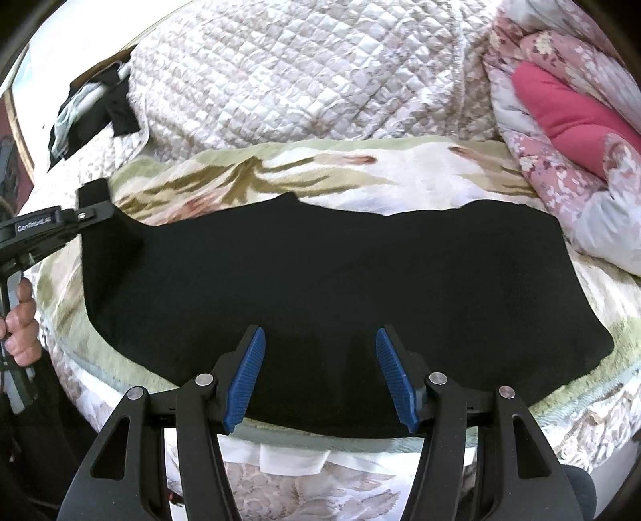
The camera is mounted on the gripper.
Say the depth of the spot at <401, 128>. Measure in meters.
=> 0.420 m
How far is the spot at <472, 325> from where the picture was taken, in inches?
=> 5.4 in
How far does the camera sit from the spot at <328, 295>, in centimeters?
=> 18.4 cm
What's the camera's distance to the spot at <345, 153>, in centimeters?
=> 38.1 cm
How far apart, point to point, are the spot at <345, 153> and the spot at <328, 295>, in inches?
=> 11.6 in
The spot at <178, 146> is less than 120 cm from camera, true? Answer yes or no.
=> yes
